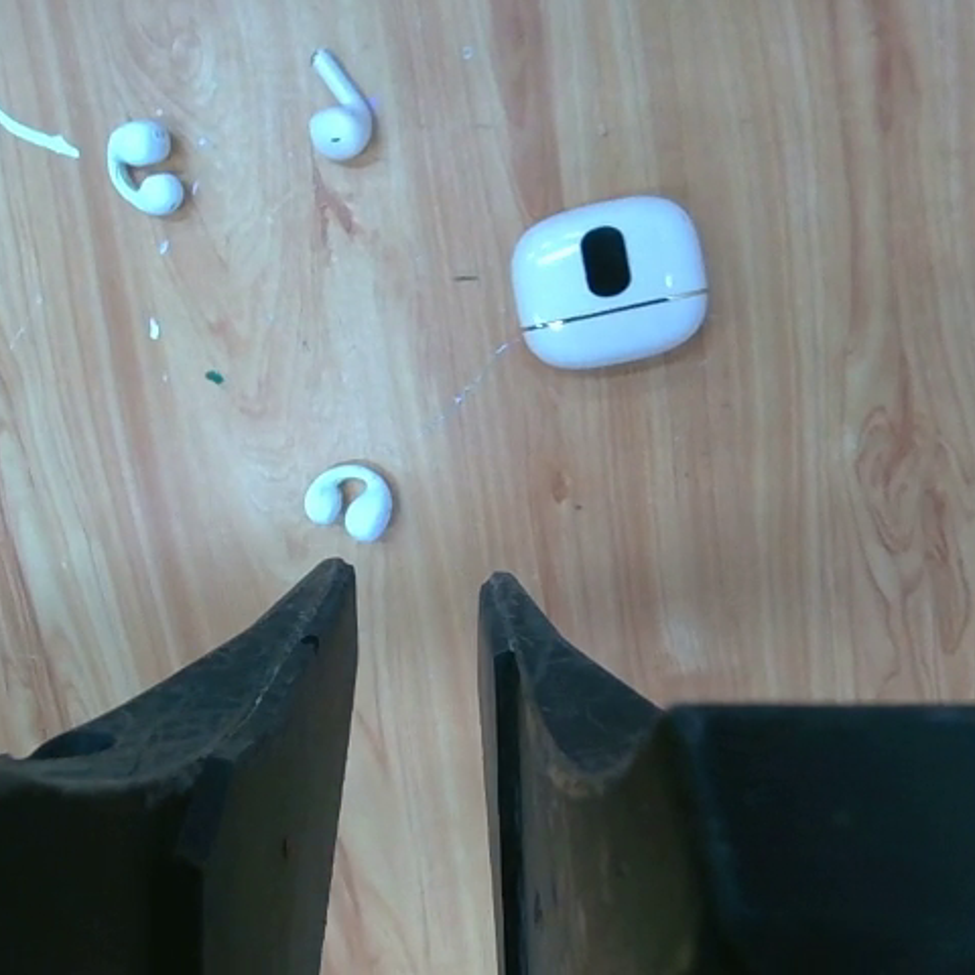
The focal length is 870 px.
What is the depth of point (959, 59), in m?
0.24
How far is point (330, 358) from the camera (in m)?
0.28
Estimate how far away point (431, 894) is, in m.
0.32
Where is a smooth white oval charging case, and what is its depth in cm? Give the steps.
Position in the image: (610, 279)
Edge pixels: (516, 303), (701, 263)
Apparent size = √((701 − 516)² + (303 − 263)²) = 189 px
True size ≈ 5.2 cm
Distance from the camera = focal length × true size / apparent size = 870 × 5.2 / 189 = 23.9 cm
